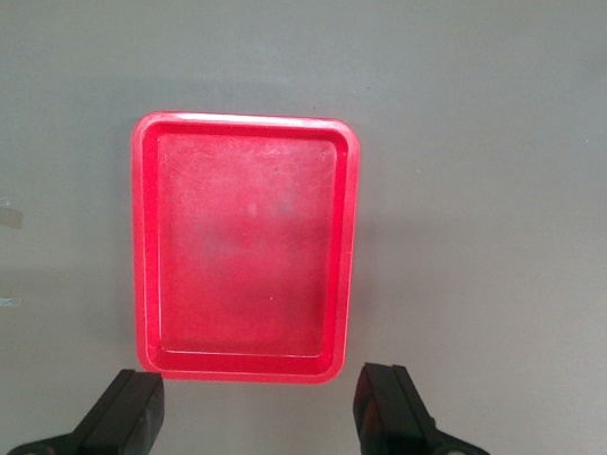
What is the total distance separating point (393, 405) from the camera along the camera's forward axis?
18.5cm

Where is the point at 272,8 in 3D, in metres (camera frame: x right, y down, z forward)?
(-0.036, -0.254, 0.510)

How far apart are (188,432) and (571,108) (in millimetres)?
654

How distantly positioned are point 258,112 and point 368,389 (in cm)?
40.0

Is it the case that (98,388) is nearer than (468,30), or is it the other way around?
(468,30)

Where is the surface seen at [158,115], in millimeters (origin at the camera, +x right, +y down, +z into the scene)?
(-166, -128, 499)

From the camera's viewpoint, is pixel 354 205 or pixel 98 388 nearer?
pixel 354 205

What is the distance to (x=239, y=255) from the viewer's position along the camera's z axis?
21.95 inches

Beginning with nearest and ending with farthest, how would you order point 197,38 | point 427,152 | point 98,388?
point 197,38 < point 427,152 < point 98,388

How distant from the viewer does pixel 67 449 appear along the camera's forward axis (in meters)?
0.15

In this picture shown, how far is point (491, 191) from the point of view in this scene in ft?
1.83

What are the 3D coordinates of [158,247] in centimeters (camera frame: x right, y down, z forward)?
(-18.4, 2.6, 55.1)

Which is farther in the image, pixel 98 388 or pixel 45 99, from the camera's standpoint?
pixel 98 388

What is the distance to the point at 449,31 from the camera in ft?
1.71

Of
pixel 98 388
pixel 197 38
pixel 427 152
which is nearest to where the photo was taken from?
pixel 197 38

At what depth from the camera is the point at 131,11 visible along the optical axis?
0.50 meters

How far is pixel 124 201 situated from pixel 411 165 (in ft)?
1.18

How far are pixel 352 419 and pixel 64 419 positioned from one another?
1.318 ft

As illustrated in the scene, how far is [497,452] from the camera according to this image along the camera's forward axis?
627 mm

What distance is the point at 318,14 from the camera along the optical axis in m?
0.51

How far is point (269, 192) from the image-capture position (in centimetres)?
54.5

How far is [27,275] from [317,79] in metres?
0.44

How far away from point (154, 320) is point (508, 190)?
481 millimetres
